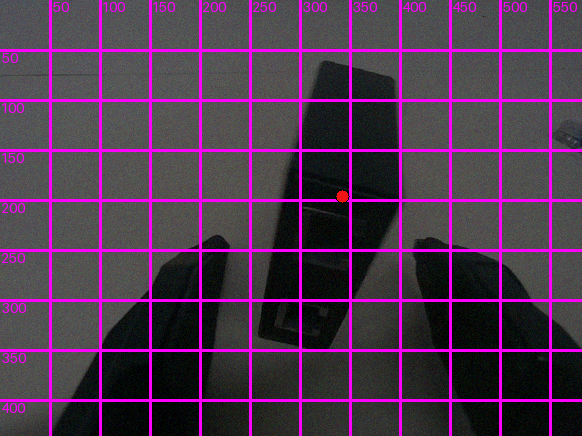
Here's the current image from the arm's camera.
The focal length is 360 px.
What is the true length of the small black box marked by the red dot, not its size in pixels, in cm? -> Approximately 7.2 centimeters
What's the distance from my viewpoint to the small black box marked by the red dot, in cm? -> Approximately 6.1 centimeters
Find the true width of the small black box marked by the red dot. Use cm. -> Approximately 1.9 centimeters
